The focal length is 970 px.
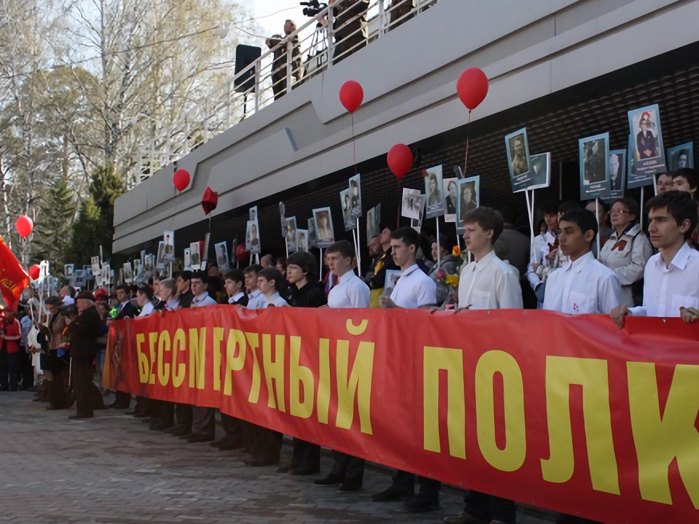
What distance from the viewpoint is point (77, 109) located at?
40.3m

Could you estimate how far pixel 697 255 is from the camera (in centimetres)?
492

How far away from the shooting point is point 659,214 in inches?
199

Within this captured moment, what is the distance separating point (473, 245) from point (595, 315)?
1.69 metres

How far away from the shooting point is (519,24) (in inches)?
397

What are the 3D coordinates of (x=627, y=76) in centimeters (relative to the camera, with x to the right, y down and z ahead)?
(253, -169, 881)

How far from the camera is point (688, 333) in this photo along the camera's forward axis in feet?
14.5

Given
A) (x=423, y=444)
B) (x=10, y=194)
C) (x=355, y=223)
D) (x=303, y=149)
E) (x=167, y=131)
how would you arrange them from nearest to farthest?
(x=423, y=444) → (x=355, y=223) → (x=303, y=149) → (x=167, y=131) → (x=10, y=194)

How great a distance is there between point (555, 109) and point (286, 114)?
7495mm

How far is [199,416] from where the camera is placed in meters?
11.6

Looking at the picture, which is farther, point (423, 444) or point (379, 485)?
point (379, 485)

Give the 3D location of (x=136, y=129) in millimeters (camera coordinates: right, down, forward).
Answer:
(-8527, -5328, 39387)

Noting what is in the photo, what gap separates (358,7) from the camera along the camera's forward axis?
1633 cm

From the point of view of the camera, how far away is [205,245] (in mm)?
17884

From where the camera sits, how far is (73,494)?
809 cm

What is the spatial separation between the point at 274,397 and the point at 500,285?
119 inches

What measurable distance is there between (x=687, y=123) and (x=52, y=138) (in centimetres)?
3603

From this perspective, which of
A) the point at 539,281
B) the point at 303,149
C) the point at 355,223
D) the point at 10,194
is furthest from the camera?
the point at 10,194

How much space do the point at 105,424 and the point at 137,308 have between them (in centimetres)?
296

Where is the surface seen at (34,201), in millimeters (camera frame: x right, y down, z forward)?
(-13907, -2672, 43561)

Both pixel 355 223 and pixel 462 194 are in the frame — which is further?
pixel 355 223

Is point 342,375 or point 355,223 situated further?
point 355,223

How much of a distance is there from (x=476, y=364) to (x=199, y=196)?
54.8 ft
